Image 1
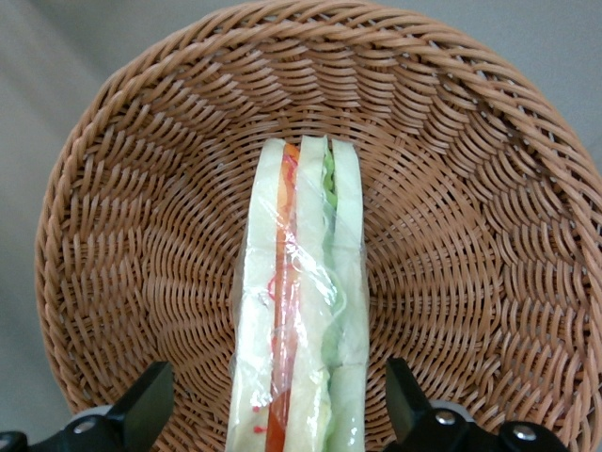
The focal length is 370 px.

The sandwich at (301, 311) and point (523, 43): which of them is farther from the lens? Point (523, 43).
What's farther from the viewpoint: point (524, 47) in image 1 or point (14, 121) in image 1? Farther: point (14, 121) in image 1
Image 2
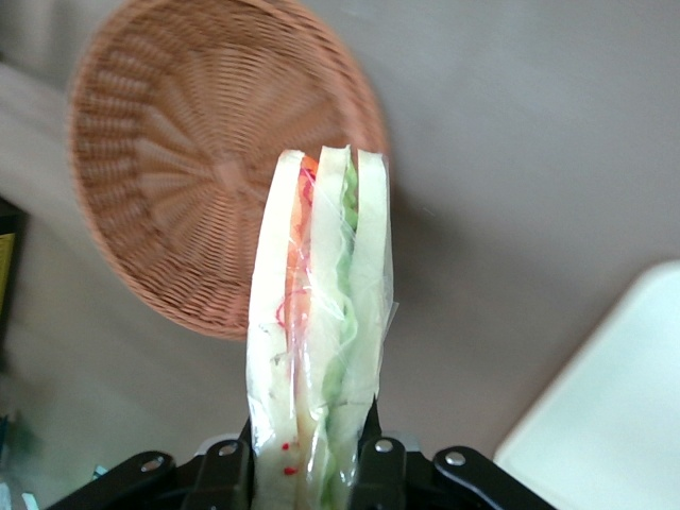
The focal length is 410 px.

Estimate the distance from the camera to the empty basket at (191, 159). It's roughly 0.389 m from the lens.
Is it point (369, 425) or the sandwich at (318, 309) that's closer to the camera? It looks like point (369, 425) is nearer.
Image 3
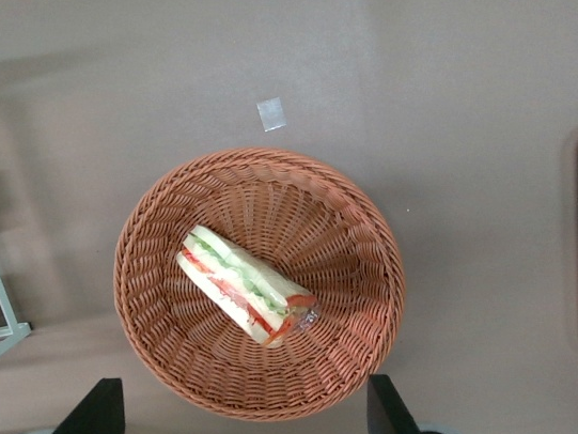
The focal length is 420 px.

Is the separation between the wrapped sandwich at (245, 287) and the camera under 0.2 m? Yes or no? No
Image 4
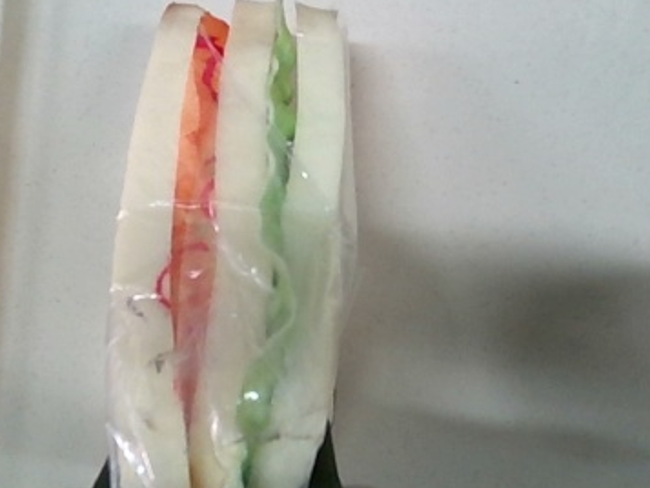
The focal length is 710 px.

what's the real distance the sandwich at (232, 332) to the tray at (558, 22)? Close to 0.133 m.
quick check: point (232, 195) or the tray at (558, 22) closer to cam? Point (232, 195), I think.
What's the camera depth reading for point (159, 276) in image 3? Around 0.461 m.
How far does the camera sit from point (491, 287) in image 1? About 0.202 m.
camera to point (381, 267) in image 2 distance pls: Roughly 0.170 m from the viewpoint.
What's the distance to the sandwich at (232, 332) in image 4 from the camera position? Close to 0.127 m.
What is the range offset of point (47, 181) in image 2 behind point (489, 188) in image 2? Approximately 0.116 m.
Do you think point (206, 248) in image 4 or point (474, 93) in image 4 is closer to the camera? Pretty sure it's point (206, 248) in image 4.
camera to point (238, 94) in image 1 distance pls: It's 0.195 m away.
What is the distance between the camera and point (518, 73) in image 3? That's 0.421 m.
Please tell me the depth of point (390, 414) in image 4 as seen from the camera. Roughly 0.224 m.
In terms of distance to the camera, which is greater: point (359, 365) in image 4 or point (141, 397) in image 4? Point (359, 365) in image 4, I'd say.
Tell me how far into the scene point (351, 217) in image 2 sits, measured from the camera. Somewhere near 0.181 m.
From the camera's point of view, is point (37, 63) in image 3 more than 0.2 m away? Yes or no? Yes
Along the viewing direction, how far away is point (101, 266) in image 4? 0.225 m.
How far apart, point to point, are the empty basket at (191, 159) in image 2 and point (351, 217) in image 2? Approximately 0.266 m.
